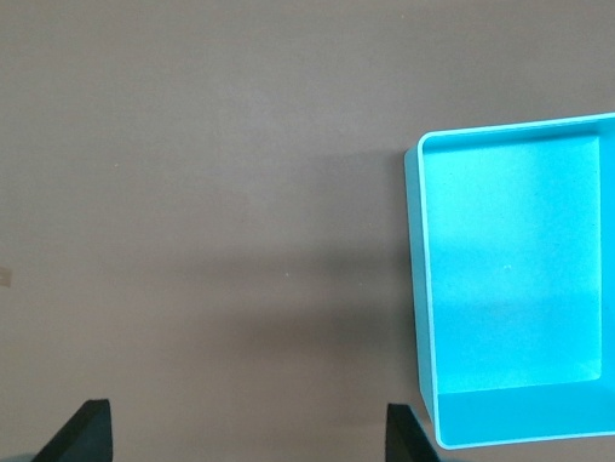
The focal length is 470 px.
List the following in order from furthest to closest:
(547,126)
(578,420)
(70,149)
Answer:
(70,149)
(578,420)
(547,126)

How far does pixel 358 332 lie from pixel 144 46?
415mm

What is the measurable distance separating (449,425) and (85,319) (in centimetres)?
44.0

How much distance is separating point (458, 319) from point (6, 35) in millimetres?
621

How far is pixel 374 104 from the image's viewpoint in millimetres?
539

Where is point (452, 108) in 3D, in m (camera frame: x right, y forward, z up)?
(0.163, 0.541, 0.138)

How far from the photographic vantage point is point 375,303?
561 mm

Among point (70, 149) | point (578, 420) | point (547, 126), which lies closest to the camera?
point (547, 126)

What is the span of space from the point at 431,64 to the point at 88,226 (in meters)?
0.438

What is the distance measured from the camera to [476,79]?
1.767ft

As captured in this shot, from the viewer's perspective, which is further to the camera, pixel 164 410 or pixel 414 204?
pixel 164 410

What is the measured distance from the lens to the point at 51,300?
55.3cm

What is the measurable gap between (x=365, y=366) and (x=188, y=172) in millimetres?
314

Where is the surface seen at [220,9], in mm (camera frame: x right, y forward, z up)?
(-98, 525, 248)

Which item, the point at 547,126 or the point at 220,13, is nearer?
the point at 547,126

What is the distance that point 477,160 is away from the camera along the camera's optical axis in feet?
1.789

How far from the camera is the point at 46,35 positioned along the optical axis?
20.62 inches

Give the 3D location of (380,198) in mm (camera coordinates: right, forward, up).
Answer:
(84, 549, 37)

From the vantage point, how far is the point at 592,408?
20.24 inches

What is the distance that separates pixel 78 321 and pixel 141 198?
0.568ft

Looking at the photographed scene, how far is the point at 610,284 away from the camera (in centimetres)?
54.9

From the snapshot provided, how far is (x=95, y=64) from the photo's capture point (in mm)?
528

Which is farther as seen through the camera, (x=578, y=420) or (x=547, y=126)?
(x=578, y=420)
